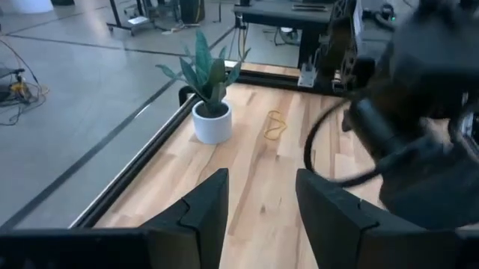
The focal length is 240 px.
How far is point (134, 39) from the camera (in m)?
3.16
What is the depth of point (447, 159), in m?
0.13
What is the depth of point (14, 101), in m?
2.18
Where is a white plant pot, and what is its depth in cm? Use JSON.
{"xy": [213, 129], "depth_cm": 51.1}
